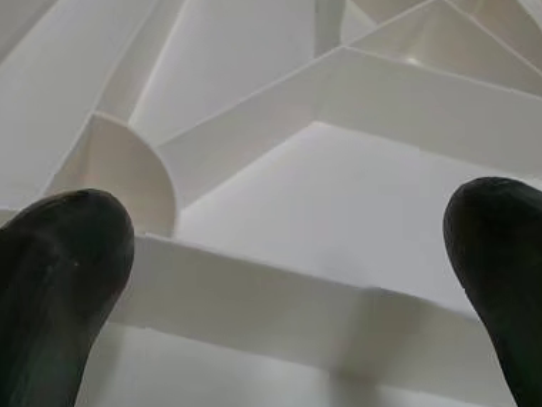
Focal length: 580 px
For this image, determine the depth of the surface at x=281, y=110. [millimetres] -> 185 mm.
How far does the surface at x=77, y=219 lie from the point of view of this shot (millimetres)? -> 81 mm.
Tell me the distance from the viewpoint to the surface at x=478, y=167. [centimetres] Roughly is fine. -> 21 cm.
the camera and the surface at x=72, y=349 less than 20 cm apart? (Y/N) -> Y.
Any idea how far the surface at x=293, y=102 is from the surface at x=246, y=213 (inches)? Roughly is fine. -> 2 in.
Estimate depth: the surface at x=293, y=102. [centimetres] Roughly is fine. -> 19 cm.
